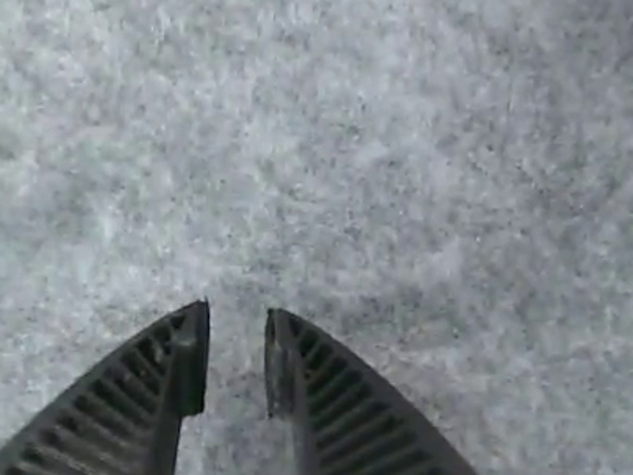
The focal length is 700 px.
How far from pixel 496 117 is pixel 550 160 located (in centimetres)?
1.5

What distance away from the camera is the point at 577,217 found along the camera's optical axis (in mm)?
153

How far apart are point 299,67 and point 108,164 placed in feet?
0.146

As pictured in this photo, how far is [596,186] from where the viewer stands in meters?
0.154

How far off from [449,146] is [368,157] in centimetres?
1.8

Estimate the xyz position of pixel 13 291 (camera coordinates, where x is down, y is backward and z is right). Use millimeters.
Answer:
(11, -140, -61)

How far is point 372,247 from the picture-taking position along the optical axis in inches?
5.77

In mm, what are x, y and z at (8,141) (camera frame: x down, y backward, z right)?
(-20, -141, -62)

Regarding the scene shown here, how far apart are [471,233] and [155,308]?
0.067 metres

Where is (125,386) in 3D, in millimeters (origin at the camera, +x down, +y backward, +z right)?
(23, -107, -29)

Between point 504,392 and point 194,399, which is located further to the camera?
point 504,392

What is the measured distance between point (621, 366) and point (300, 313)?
0.228 feet

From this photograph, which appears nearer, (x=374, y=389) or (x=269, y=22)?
(x=374, y=389)

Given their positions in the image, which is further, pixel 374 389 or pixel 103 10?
pixel 103 10

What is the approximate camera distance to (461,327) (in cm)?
14.9

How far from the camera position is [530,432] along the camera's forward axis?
150mm

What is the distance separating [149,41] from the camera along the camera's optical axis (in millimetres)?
145

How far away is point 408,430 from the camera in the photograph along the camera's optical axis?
99 mm

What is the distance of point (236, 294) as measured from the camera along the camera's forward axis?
14.4 centimetres

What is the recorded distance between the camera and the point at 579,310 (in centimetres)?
15.3
